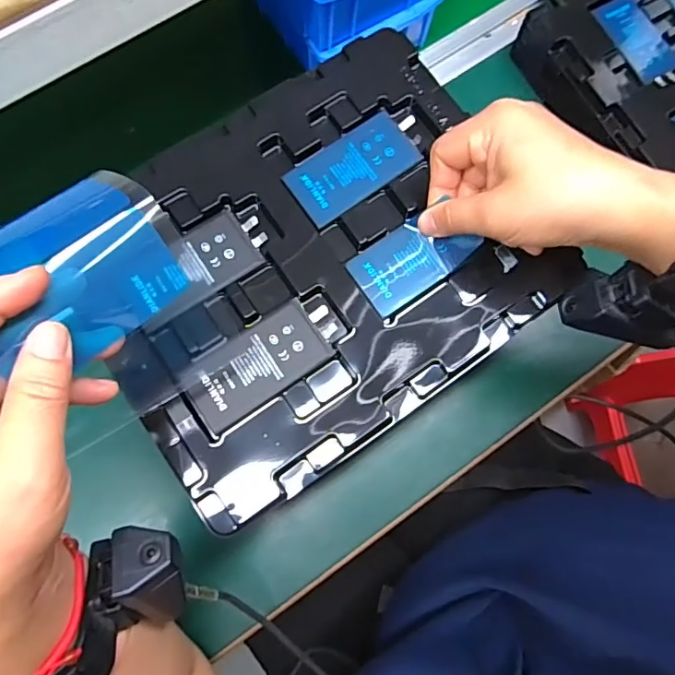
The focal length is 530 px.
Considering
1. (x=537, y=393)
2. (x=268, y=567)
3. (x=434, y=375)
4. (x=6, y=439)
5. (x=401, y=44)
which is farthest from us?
(x=537, y=393)

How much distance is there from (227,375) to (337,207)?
12.7cm

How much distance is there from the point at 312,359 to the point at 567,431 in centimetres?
99.4

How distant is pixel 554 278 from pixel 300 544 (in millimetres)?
271

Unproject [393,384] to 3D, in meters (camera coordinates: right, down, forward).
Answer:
(0.033, 0.028, 0.312)

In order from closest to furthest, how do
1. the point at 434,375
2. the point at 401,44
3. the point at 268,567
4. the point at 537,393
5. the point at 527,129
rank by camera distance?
the point at 527,129, the point at 434,375, the point at 401,44, the point at 268,567, the point at 537,393

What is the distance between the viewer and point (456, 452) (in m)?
0.437

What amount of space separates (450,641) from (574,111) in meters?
0.447

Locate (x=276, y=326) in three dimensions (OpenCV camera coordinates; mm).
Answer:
(-37, -6, 321)

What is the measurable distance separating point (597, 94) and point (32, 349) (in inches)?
18.99

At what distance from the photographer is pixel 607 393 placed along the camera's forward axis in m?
1.060

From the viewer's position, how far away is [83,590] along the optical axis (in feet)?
0.815

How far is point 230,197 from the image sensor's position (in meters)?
0.334

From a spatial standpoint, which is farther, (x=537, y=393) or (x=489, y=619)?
(x=537, y=393)

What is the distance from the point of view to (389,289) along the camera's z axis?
0.328 m

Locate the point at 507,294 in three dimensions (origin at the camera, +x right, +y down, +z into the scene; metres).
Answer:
(0.112, -0.028, 0.349)

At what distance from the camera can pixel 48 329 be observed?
0.198 meters

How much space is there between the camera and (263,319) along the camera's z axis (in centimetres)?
32.4

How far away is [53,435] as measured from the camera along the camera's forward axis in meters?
0.190

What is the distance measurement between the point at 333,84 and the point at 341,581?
1.441ft

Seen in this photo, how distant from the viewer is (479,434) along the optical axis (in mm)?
440

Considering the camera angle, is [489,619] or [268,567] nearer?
[489,619]

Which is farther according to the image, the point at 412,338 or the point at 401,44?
the point at 401,44
